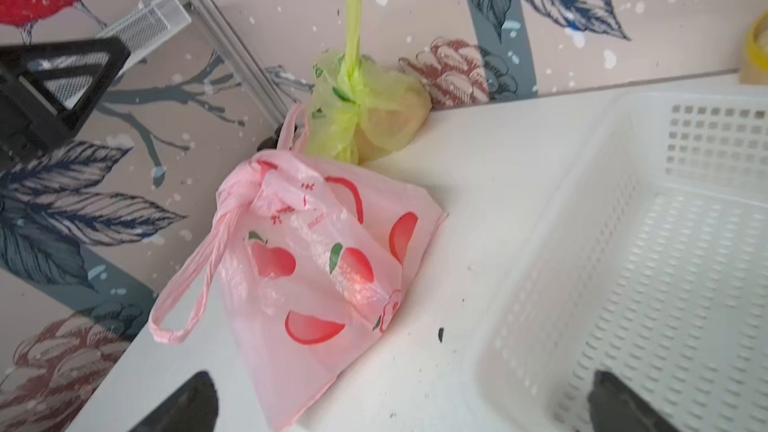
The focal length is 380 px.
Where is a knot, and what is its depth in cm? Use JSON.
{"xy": [254, 177], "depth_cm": 41.1}
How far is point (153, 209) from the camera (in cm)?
74.3
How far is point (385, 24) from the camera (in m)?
0.710
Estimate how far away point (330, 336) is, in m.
0.419
